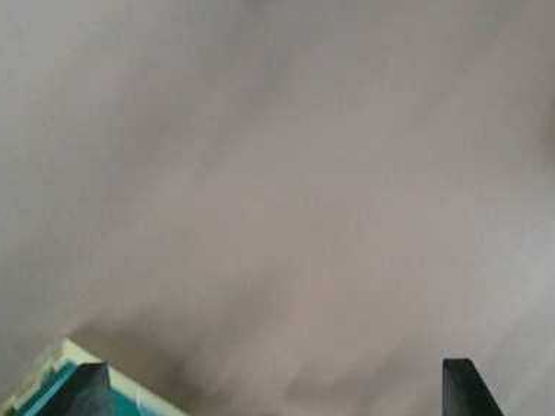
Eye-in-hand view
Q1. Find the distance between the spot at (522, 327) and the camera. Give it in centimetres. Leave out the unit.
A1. 36.2

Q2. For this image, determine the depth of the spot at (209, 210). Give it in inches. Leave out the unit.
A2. 10.3

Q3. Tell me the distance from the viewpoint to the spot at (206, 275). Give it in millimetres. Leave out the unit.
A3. 272

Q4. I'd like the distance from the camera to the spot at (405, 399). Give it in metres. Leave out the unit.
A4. 0.347

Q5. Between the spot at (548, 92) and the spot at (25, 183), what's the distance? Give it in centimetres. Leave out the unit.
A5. 26.8

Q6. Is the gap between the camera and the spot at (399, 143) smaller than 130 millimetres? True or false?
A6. false

